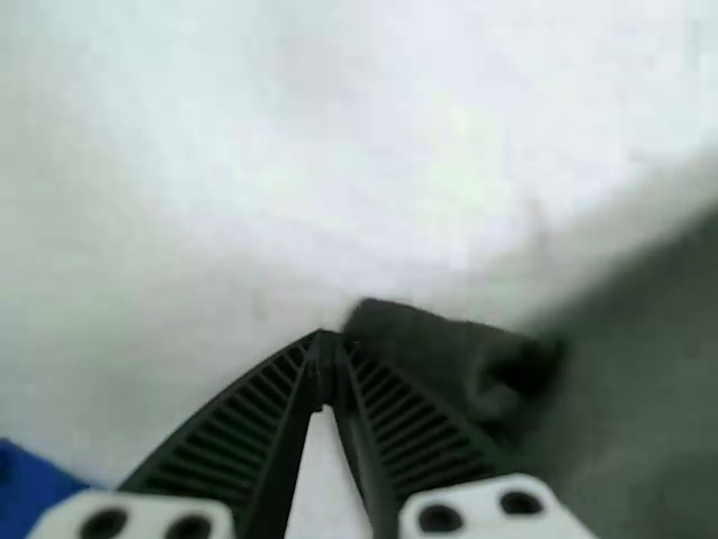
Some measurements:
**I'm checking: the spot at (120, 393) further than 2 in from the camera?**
Yes

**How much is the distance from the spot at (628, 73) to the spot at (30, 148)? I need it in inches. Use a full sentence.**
The vector from the spot at (628, 73) to the spot at (30, 148) has a length of 5.2 in.

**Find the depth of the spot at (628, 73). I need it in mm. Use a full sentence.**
Along the camera's viewing axis, the spot at (628, 73) is 102 mm out.

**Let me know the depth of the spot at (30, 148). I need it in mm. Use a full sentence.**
Relative to the camera, the spot at (30, 148) sits at a depth of 117 mm.

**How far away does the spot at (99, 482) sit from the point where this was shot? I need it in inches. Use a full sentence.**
Looking through the camera, the spot at (99, 482) is about 5.5 in away.

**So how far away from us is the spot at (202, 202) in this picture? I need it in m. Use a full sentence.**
Relative to the camera, the spot at (202, 202) sits at a depth of 0.117 m.

